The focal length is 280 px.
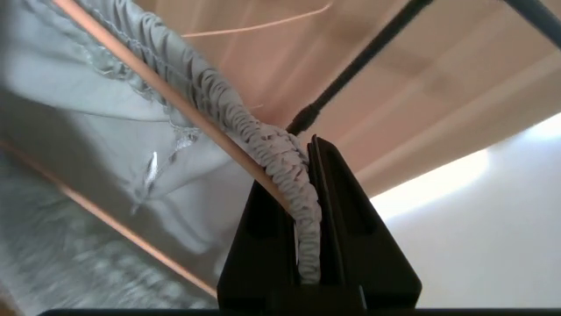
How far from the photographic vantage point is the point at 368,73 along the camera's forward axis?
0.798 meters

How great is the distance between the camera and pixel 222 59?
77.5cm

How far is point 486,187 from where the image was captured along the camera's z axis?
0.871 meters

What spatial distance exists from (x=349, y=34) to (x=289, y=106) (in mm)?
293

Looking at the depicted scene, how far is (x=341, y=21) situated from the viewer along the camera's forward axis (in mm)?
663

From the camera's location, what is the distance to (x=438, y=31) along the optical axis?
684 millimetres

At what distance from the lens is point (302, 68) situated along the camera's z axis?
0.788 m

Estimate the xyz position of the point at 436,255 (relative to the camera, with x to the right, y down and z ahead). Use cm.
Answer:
(55.7, 34.1, 100.3)

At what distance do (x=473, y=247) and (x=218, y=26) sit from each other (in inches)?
40.23

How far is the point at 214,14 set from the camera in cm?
66.1

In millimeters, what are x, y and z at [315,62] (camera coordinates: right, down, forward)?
(96, -265, 769)

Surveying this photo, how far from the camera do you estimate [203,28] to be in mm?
695

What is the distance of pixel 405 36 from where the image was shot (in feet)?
2.264

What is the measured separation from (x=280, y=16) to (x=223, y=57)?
0.198 meters

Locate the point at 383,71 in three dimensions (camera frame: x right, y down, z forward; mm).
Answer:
(294, -252, 800)
